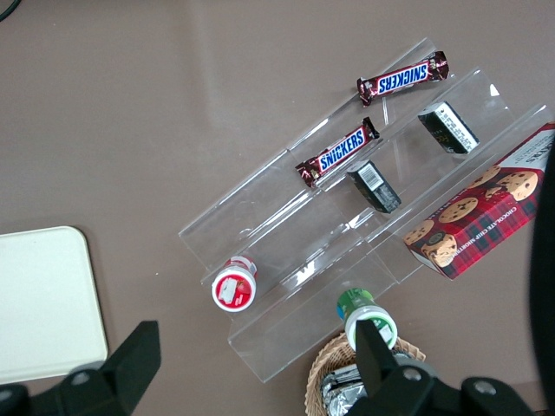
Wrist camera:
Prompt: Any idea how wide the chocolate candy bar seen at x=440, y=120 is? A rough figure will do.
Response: 4 cm

